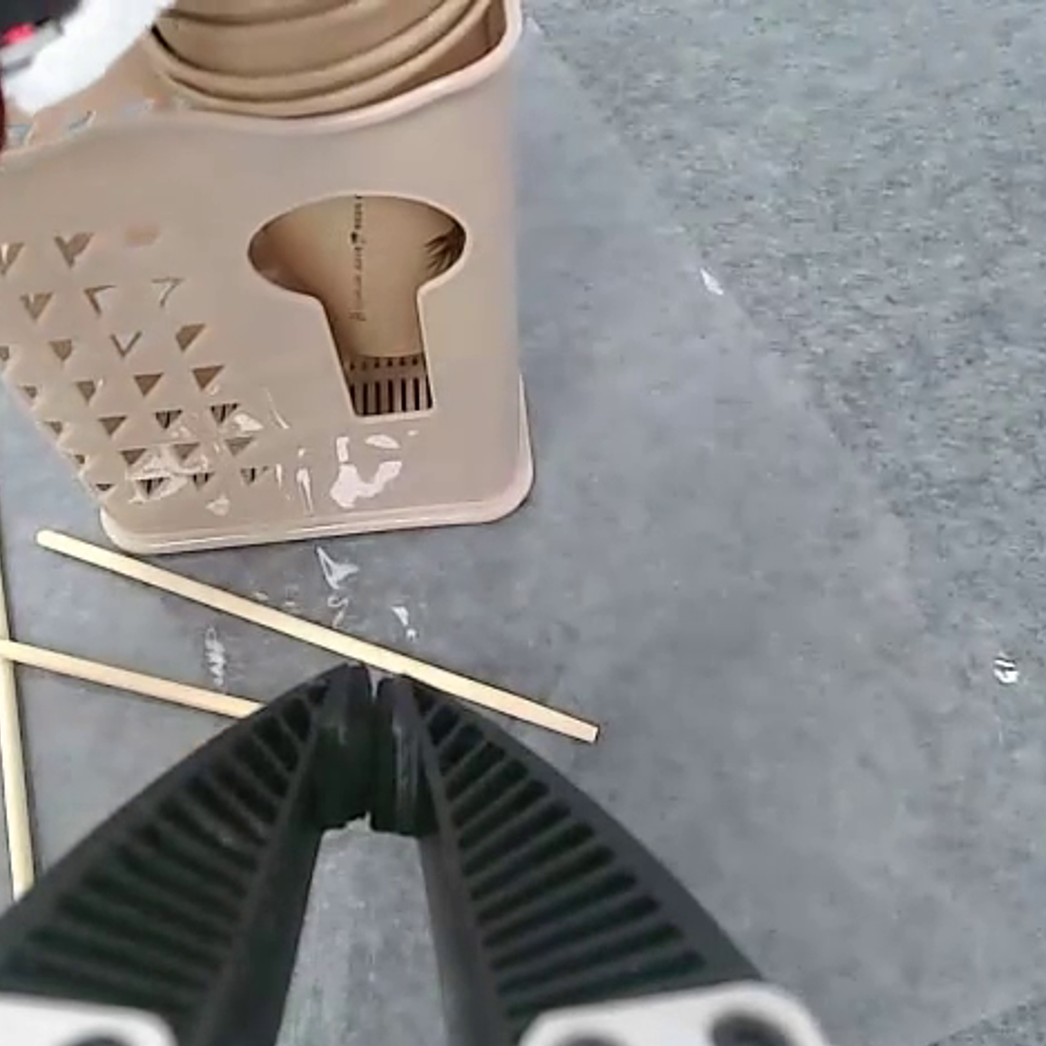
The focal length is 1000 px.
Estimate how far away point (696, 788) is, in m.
0.277
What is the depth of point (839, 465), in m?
0.327
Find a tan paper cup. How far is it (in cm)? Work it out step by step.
Location: (326, 39)
Endpoints: (172, 49), (403, 31)
Size in pixels = sqrt((403 - 172)**2 + (49 - 31)**2) = 232 px
Real size ~ 4.5 cm
Distance = focal length * real size / size in pixels = 1000 * 4.5 / 232 = 19.4 cm
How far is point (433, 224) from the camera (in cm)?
22.8
